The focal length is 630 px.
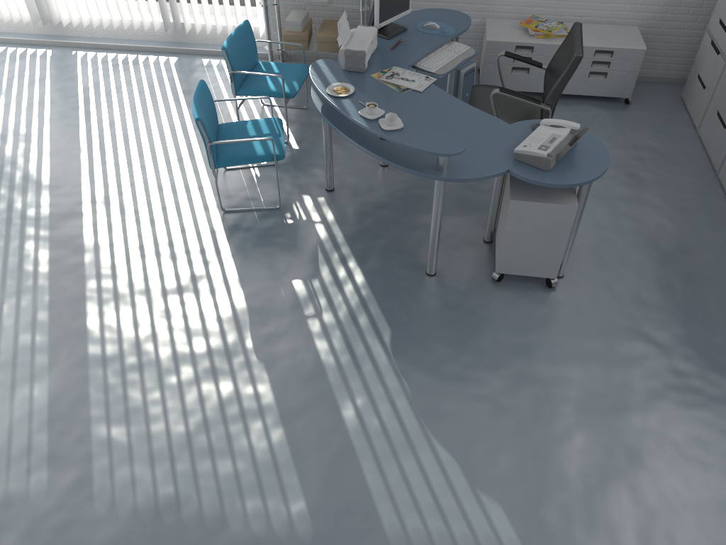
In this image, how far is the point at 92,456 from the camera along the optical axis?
2916 millimetres

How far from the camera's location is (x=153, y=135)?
4.88 metres

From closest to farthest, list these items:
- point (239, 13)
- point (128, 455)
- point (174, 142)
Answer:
point (128, 455), point (174, 142), point (239, 13)

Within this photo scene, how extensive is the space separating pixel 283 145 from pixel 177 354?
154cm

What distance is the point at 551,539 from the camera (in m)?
2.64

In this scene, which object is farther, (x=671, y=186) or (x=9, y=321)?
(x=671, y=186)

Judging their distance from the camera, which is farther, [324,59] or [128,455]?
[324,59]

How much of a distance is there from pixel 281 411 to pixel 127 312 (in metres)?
1.14

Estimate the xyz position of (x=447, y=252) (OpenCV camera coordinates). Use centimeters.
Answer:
(53, -12, 391)

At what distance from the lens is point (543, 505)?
9.00ft

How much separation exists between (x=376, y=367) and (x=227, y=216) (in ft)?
5.16

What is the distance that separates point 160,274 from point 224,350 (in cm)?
75

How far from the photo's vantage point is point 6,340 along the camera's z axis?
11.2 feet

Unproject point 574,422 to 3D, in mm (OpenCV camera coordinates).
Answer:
(1023, 725, 3040)

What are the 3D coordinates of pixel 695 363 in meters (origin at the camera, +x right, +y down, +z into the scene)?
(1.74, 0.48, 3.29)

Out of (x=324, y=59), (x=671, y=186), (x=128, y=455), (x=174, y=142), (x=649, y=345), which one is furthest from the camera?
(x=174, y=142)

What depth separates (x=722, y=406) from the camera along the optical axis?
3.11m

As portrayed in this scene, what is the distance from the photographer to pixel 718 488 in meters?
2.80

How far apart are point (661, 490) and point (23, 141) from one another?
485cm

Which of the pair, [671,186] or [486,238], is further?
[671,186]

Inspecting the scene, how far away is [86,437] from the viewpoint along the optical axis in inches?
118

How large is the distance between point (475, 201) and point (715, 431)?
79.0 inches

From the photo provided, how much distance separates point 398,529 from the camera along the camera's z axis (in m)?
2.67
